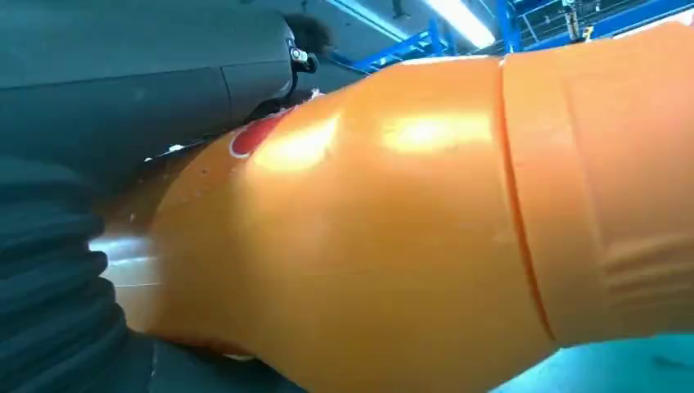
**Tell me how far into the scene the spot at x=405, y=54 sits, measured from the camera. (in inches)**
I'd estimate 115.1 inches.

